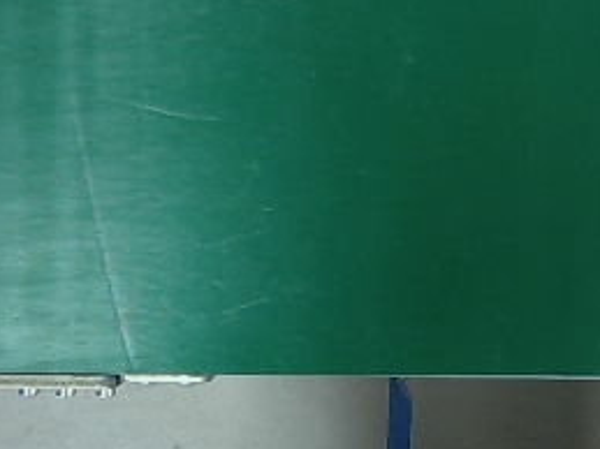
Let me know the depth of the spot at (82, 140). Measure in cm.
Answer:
approx. 38.6 cm
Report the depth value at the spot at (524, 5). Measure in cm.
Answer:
approx. 37.9 cm
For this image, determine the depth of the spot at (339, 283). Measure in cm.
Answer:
approx. 38.5 cm
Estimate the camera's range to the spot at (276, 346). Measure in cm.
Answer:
approx. 38.7 cm
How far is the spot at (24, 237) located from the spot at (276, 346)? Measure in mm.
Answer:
approx. 98 mm
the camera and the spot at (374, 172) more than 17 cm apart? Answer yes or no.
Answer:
yes
